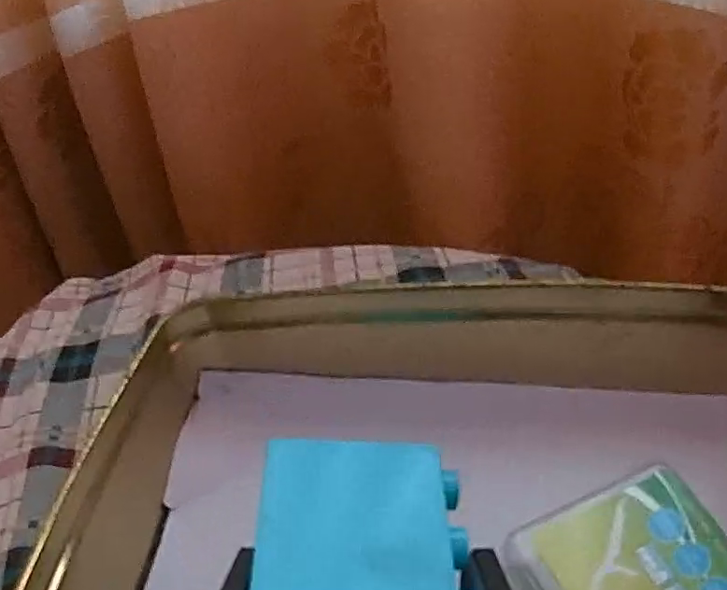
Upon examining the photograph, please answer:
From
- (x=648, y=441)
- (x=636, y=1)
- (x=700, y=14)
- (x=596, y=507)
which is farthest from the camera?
(x=636, y=1)

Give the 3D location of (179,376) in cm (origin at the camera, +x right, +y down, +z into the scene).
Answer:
(-6.2, 2.6, 18.3)

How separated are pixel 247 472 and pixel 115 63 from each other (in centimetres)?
30.6

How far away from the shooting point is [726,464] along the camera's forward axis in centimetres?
15.0

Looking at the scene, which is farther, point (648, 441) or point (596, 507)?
point (648, 441)

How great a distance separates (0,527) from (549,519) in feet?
0.64

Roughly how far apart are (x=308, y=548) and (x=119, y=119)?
14.11 inches

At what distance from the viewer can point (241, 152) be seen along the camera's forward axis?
367mm

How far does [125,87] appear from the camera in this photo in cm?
35.1

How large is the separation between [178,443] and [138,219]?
0.28m

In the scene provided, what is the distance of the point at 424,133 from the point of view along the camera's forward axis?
0.32 metres

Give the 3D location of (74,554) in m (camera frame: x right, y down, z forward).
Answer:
(-0.075, 0.062, 0.121)

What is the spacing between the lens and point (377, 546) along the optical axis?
9.9 centimetres

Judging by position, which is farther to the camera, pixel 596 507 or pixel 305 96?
pixel 305 96

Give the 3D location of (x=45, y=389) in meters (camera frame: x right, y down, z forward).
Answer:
(-0.143, 0.036, 0.227)

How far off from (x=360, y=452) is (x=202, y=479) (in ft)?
0.26

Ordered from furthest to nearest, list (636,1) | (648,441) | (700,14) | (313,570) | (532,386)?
1. (636,1)
2. (700,14)
3. (532,386)
4. (648,441)
5. (313,570)

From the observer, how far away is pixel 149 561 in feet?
0.50

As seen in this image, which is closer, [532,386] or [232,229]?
[532,386]

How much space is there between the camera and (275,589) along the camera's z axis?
0.09 m

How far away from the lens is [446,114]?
0.31m

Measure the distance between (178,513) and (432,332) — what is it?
10.0 cm

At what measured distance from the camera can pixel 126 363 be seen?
0.23m
